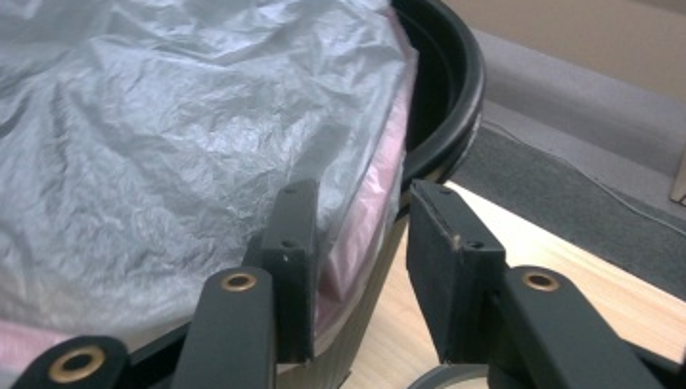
(1) Tell me whether the spot at pixel (635, 27) is closer to the camera than the spot at pixel (384, 45).
Solution: No
(2) Tell me by how much the spot at pixel (351, 161) is farther from the camera than the spot at pixel (68, 290). Roughly is fine.
Solution: 0.03 metres
(3) Order the spot at pixel (629, 322) and the spot at pixel (462, 194) by distance to the camera: which is closest?
Solution: The spot at pixel (629, 322)
(4) Can you estimate how far the spot at pixel (351, 161) is from the spot at pixel (68, 290)? Roughly is fine.
Solution: 0.09 metres
(5) Let me know the depth of the spot at pixel (52, 158). Roughly is fine.
Solution: 0.14 metres
